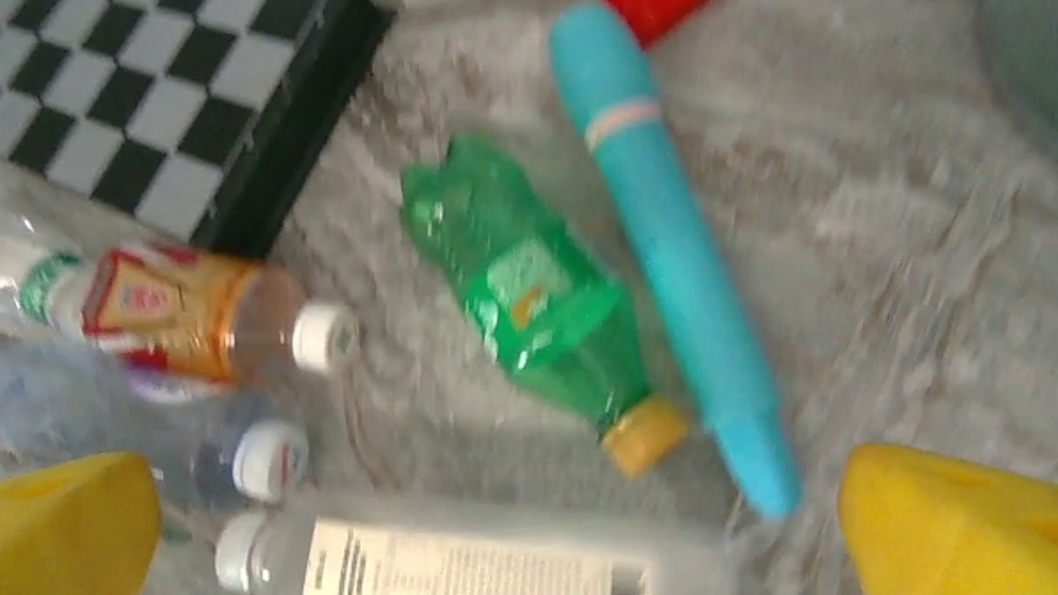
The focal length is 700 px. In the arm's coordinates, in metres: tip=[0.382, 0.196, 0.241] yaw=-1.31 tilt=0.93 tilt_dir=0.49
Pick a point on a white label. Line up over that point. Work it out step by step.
White label: pixel (473, 576)
Going straight down, the gripper lands at: (646, 526)
Gap right in the image: about -0.058 m
Gap up in the image: about -0.016 m
Image right, in the arm's axes = (cos(yaw), sin(yaw)) = (cos(-1.31), sin(-1.31)) = (0.258, -0.966)
Image up, in the arm's axes = (-sin(yaw), cos(yaw)) = (0.966, 0.258)
Move = gap right * image right + gap up * image up = -0.058 * (0.258, -0.966) + (-0.016) * (0.966, 0.258) = (-0.030, 0.052) m
New position = tip + move = (0.382, 0.196) + (-0.030, 0.052) = (0.352, 0.248) m
Length of the move = sqrt((-0.030)^2 + 0.052^2) = 0.060 m
Already lined up (within 0.02 m)? 0.060 >= 0.02, so no
